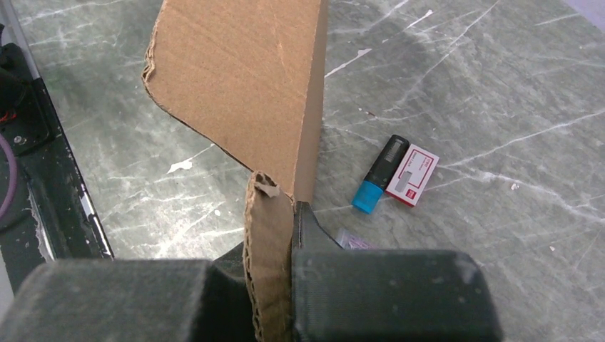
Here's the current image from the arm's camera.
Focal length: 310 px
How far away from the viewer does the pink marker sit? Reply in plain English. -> I can't see the pink marker here.
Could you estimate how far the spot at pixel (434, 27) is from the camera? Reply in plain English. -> About 44.6 cm from the camera.
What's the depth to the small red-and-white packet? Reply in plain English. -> Roughly 36.5 cm.
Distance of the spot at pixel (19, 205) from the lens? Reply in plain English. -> It's 40.2 cm away.
